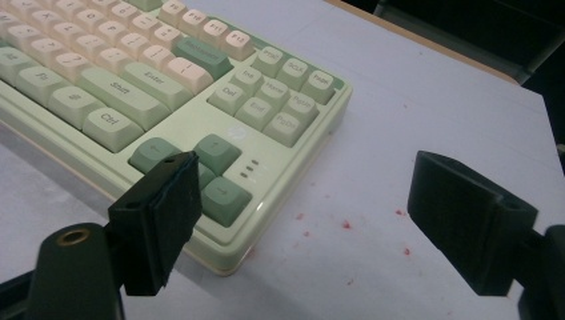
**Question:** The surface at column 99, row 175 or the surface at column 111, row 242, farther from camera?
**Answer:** The surface at column 99, row 175.

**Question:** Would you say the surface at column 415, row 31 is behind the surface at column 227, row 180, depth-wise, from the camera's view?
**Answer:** Yes.

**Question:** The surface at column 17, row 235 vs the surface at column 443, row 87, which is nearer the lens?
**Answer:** The surface at column 17, row 235.

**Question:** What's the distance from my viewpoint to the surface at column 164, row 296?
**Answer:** About 121mm.

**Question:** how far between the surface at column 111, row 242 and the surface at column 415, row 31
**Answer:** About 1738mm.

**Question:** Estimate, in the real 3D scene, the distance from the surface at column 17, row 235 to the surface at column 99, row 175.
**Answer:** About 40mm.

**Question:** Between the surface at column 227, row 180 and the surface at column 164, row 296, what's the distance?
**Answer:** About 55mm.

